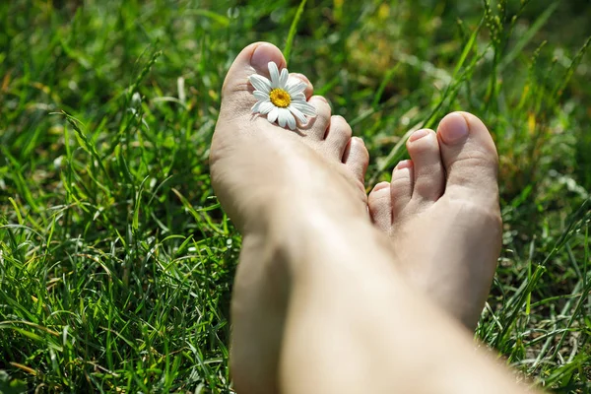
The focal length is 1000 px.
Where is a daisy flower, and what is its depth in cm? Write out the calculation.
Position in the image: (281, 98)
Opposite edges: (253, 74), (305, 121)
Apparent span = √((305 - 253)² + (121 - 74)²) = 70 px
Physical span ≈ 4.1 cm
Depth = focal length · physical span / apparent span = 1000 · 4.1 / 70 = 58.6 cm
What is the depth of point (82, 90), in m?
0.692
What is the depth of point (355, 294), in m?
0.456
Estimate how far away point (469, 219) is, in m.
0.527
